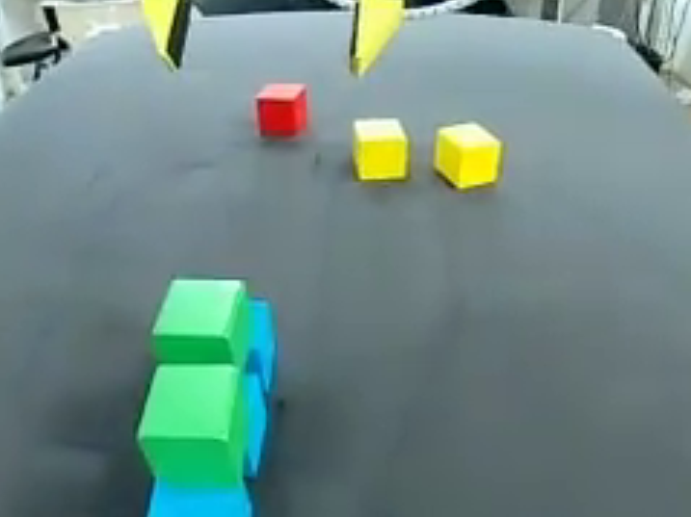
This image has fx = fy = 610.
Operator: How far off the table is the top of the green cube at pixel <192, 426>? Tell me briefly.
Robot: Its top is 5.9 cm up.
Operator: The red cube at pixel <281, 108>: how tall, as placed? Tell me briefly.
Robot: Its top is 3.1 cm up.
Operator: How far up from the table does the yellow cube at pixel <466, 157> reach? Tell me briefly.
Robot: It stands 3.1 cm high.
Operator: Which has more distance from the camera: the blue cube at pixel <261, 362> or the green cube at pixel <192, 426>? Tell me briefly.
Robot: The blue cube sits farther back.
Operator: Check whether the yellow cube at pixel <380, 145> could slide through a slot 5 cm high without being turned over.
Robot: Yes
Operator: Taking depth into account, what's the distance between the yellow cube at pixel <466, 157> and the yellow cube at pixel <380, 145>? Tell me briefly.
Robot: About 5.5 cm apart.
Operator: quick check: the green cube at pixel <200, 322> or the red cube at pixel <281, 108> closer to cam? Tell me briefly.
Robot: It's the green cube.
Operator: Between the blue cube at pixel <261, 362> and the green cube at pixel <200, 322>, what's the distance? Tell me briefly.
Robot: roughly 4.4 cm
